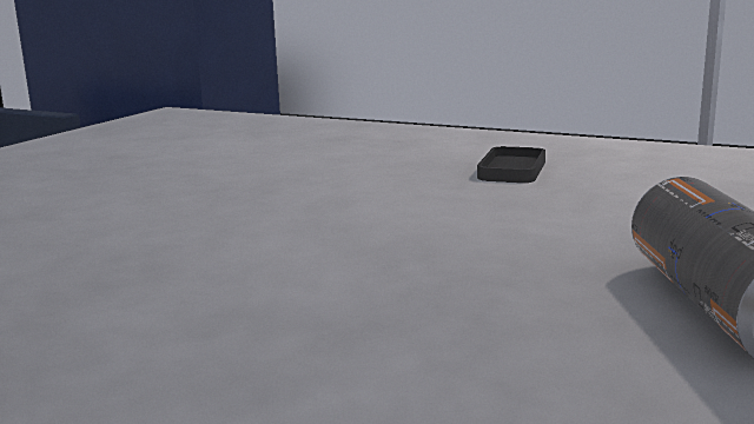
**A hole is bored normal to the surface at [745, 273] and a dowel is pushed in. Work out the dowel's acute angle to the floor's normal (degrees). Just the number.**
53

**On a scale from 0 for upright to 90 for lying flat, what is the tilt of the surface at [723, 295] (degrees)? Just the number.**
8

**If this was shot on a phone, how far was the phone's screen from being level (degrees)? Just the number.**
73

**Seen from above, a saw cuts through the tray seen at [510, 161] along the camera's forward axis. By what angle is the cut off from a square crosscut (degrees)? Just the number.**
71

